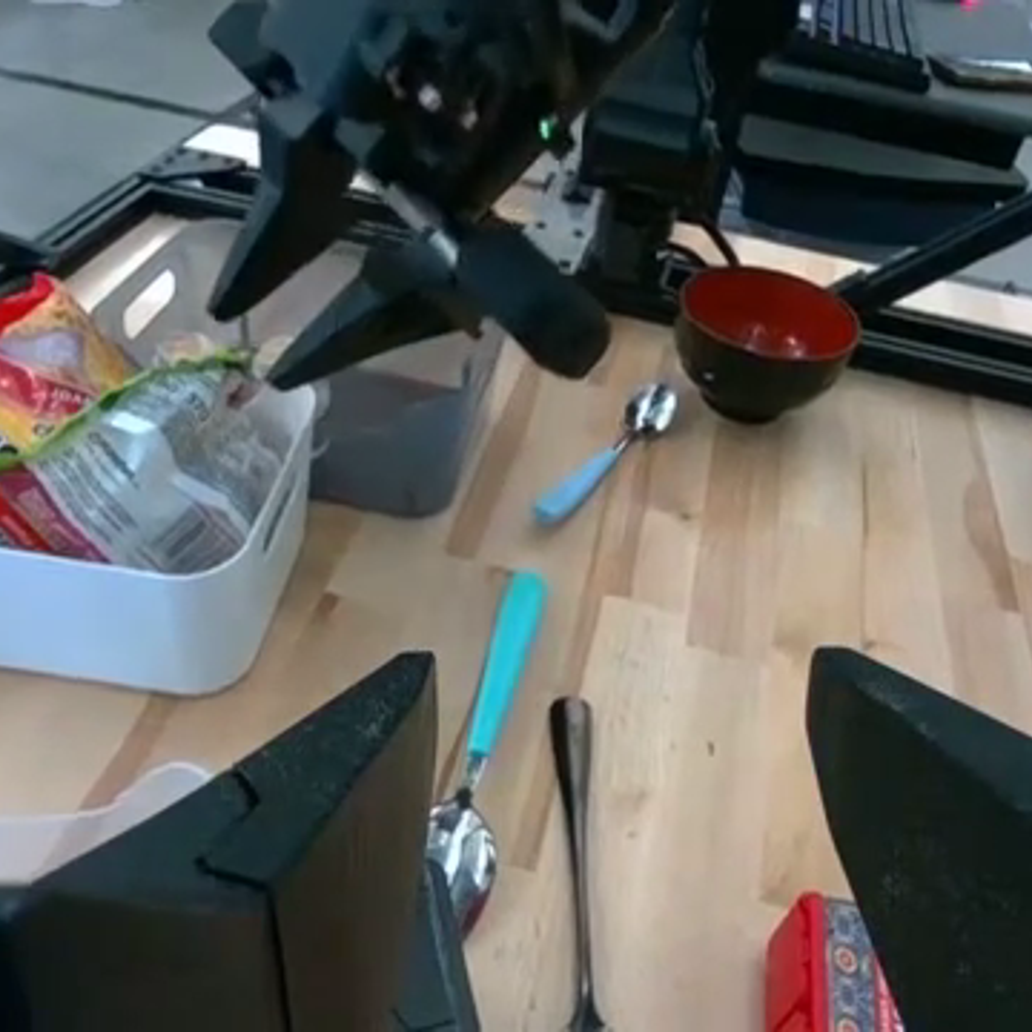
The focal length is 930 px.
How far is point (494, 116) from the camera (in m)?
0.31
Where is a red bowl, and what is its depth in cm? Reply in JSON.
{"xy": [738, 348], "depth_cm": 54.4}
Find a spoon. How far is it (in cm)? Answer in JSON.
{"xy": [655, 402], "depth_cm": 58.6}
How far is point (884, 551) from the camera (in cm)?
52.4
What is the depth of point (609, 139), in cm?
58.8
